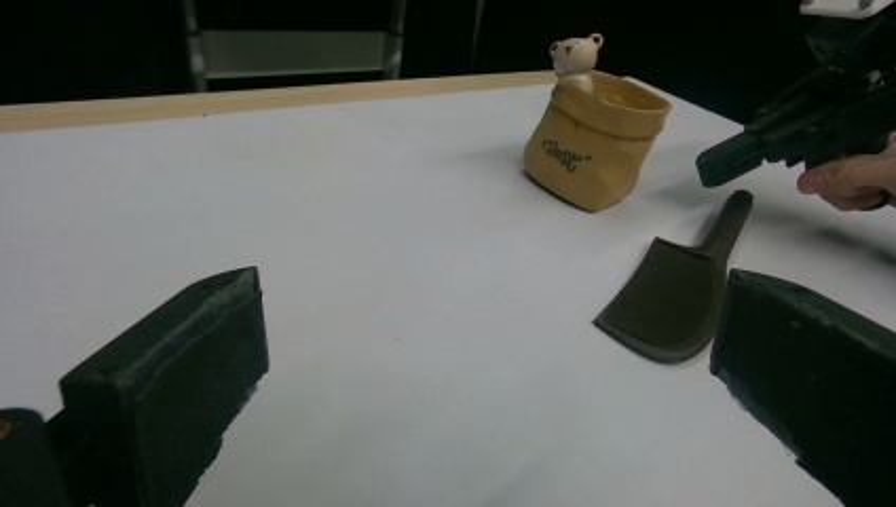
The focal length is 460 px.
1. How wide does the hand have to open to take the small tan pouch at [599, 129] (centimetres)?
About 7.5 cm
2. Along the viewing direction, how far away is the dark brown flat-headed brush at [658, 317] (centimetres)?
About 24.0 cm
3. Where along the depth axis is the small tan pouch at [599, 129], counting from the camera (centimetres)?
About 29.4 cm
